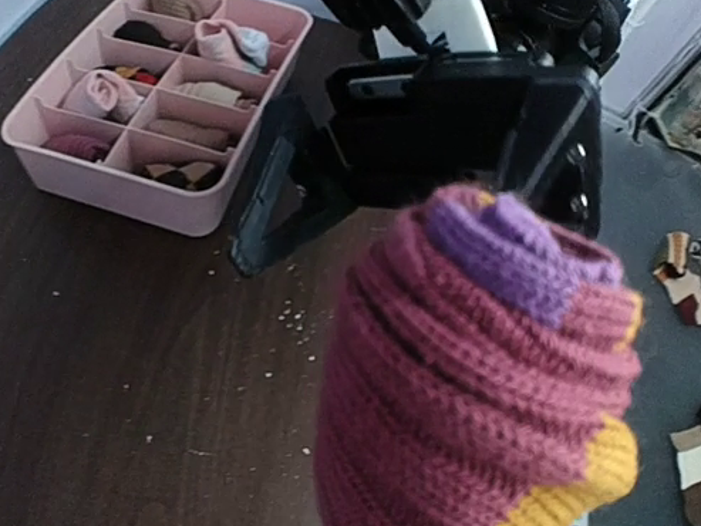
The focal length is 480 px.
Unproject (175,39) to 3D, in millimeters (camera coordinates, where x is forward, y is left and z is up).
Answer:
(511, 215, 267)

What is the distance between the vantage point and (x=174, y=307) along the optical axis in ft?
1.345

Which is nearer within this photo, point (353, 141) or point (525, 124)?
point (525, 124)

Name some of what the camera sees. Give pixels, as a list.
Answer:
- roll [485,383]

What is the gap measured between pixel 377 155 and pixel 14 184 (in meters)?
0.435

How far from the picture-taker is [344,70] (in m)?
0.203

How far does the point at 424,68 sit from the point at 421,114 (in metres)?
0.018

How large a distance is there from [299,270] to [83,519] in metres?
0.297

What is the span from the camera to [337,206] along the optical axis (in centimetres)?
22.6

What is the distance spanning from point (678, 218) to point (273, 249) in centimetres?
73.4

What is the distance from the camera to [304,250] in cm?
46.9

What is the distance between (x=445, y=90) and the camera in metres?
0.163

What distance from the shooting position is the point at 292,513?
0.349m

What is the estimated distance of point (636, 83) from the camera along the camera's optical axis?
73.4cm

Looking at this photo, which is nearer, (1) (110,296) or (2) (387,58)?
(2) (387,58)

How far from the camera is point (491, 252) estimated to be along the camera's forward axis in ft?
0.192

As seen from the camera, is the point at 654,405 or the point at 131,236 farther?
the point at 654,405

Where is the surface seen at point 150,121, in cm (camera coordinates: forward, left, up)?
(44.5, 20.4, 14.2)
